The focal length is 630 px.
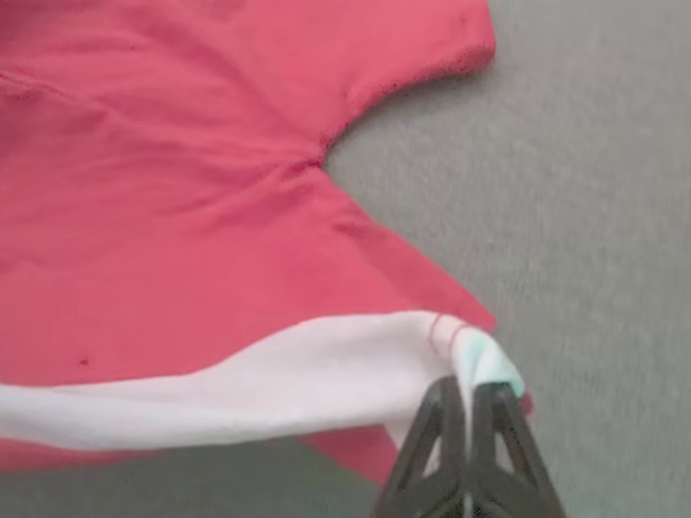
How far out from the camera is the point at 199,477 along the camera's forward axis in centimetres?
21.3

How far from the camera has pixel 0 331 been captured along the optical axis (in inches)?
9.04

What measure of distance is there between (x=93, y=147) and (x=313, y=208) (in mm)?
89

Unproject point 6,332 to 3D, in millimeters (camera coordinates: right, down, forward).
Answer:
(-111, 26, 229)

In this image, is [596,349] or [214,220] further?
[214,220]

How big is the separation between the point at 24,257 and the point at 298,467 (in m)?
0.125

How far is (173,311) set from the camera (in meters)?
0.234

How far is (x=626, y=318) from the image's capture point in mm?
232

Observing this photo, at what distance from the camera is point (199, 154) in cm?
26.9

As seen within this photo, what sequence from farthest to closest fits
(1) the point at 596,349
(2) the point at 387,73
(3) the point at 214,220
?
(2) the point at 387,73, (3) the point at 214,220, (1) the point at 596,349

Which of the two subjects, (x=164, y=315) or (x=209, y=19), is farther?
(x=209, y=19)

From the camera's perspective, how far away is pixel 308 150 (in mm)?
273

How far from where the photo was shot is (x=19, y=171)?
26.8 cm

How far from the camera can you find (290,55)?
0.307 meters

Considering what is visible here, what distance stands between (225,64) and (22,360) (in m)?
0.147

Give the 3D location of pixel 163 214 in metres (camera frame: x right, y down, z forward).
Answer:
(-0.067, -0.016, 0.258)

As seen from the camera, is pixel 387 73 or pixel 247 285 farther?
pixel 387 73

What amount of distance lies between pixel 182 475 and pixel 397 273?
103 mm

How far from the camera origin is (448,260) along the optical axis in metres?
0.249

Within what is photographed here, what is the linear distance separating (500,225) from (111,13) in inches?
7.80

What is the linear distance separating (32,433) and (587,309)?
18.6 cm

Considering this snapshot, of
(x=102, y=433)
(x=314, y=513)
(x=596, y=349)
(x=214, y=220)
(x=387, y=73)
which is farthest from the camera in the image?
(x=387, y=73)

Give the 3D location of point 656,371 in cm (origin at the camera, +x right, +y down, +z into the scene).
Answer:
(11.7, 4.1, 21.9)
